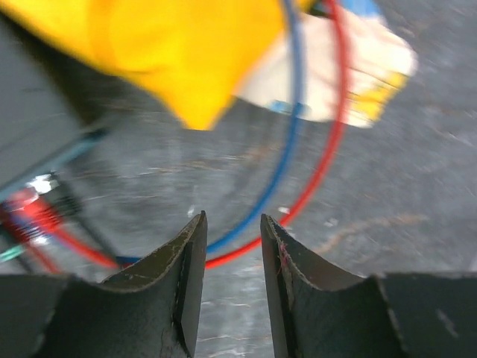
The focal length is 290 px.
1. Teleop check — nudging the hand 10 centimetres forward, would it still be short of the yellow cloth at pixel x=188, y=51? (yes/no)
No.
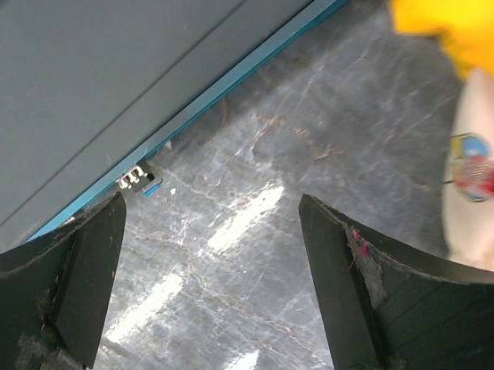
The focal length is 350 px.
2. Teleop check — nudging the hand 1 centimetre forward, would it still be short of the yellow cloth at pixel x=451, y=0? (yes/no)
Yes.
